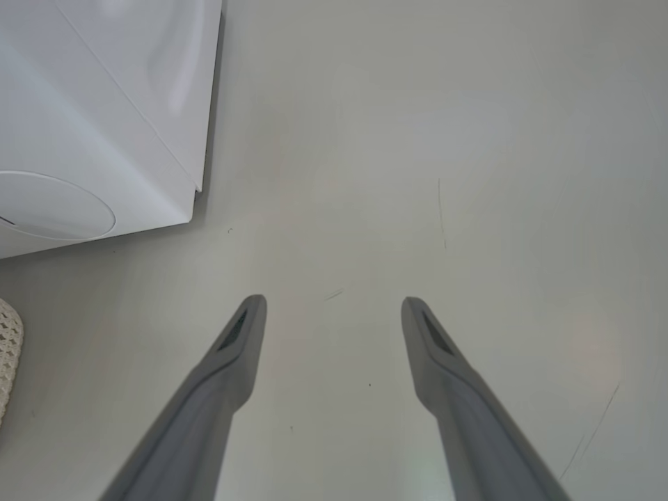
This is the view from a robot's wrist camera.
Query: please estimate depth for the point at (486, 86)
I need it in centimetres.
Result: Around 36.9 centimetres.
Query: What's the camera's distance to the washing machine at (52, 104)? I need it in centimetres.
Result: It's roughly 19.2 centimetres from the lens.
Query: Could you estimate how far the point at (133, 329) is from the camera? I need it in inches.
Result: That's 12.2 inches.
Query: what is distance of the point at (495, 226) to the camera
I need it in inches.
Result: Roughly 11.6 inches from the viewpoint.
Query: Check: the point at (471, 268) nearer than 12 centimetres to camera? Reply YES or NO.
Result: NO
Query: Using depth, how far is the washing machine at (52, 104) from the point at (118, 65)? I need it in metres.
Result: 0.071 metres or so.
